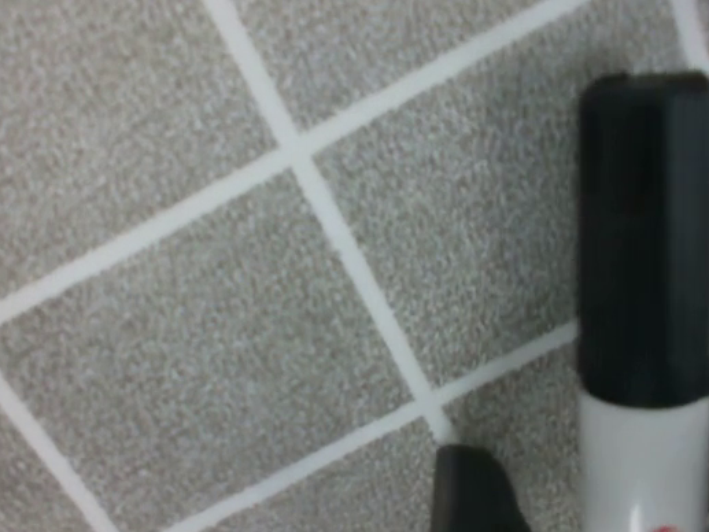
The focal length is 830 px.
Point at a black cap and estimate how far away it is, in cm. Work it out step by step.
Pixel: (646, 154)
Edge pixels: (645, 76), (645, 406)
Span in pixels = 406 − 76 = 330 px
True span ≈ 3.9 cm
Distance from the camera = focal length × true span / span in pixels = 830 × 3.9 / 330 = 9.8 cm
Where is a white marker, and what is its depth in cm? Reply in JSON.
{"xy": [646, 183], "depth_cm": 9.6}
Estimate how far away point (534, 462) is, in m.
0.119
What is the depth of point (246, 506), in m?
0.118
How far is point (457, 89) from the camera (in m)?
0.101
